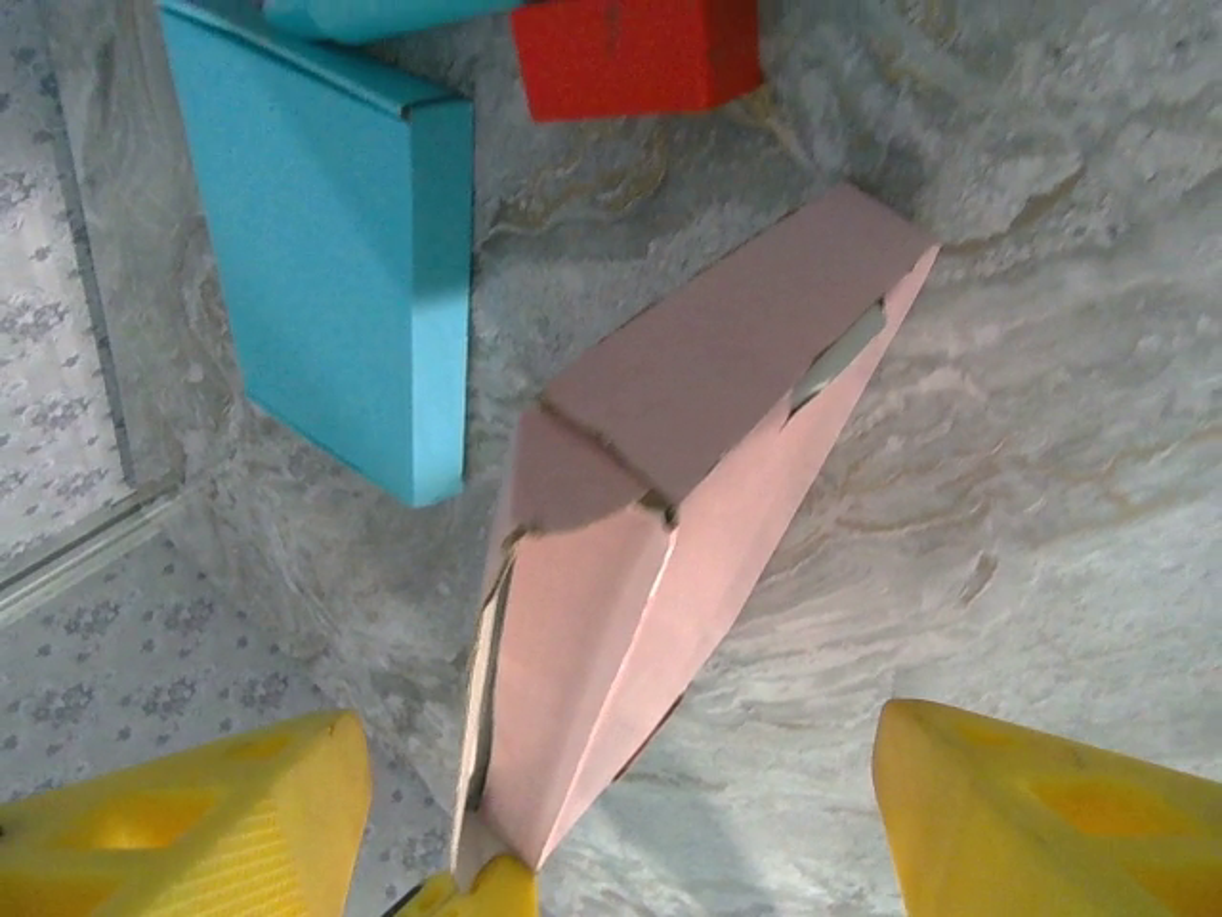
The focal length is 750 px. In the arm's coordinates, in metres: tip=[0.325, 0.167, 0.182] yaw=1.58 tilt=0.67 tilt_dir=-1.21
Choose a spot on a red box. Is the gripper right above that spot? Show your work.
Red box: at (638, 48)
Where the gripper would land: (980, 280)
Gap right in the picture ≈ -0.089 m
Gap up in the picture ≈ 0.052 m
Picture right, in the arm's axes = (cos(yaw), sin(yaw)) = (cos(1.58), sin(1.58)) = (-0.009, 1.000)
Picture up, in the arm's axes = (-sin(yaw), cos(yaw)) = (-1.000, -0.009)
Move = gap right × picture right + gap up × picture up = -0.089 × (-0.009, 1.000) + 0.052 × (-1.000, -0.009) = (-0.051, -0.089) m
Goal = tip + move = (0.325, 0.167) + (-0.051, -0.089) = (0.274, 0.078) m
Distance to move = √((-0.051)² + (-0.089)²) = 0.103 m
Lined up (within 0.02 m)? 0.103 ≥ 0.02, so no
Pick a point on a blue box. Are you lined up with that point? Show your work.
Blue box: at (323, 249)
Where the gripper would land: (980, 280)
Gap right in the picture ≈ -0.239 m
Gap up in the picture ≈ -0.032 m (measured parallel to the ground, though from here the point appears above the landing spot)
Picture right, in the arm's axes = (cos(yaw), sin(yaw)) = (cos(1.58), sin(1.58)) = (-0.009, 1.000)
Picture up, in the arm's axes = (-sin(yaw), cos(yaw)) = (-1.000, -0.009)
Move = gap right × picture right + gap up × picture up = -0.239 × (-0.009, 1.000) + (-0.032) × (-1.000, -0.009) = (0.034, -0.239) m
Goal = tip + move = (0.325, 0.167) + (0.034, -0.239) = (0.359, -0.072) m
Distance to move = √(0.034² + (-0.239)²) = 0.241 m
Lined up (within 0.02 m)? 0.241 ≥ 0.02, so no
